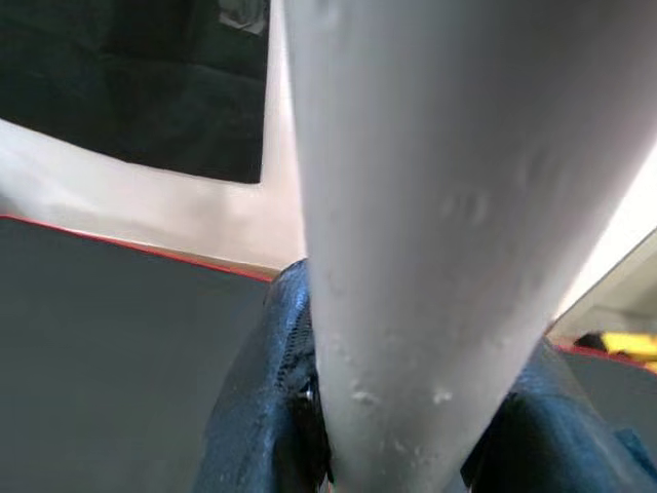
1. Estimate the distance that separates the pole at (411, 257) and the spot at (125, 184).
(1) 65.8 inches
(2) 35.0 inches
2
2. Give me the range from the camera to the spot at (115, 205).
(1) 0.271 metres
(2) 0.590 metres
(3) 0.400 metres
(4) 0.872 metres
4
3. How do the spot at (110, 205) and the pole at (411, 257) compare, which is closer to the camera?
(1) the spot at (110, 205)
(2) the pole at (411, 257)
2
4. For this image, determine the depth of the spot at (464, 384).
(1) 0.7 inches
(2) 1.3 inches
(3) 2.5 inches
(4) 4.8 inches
3
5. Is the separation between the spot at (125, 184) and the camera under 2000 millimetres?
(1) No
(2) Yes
2
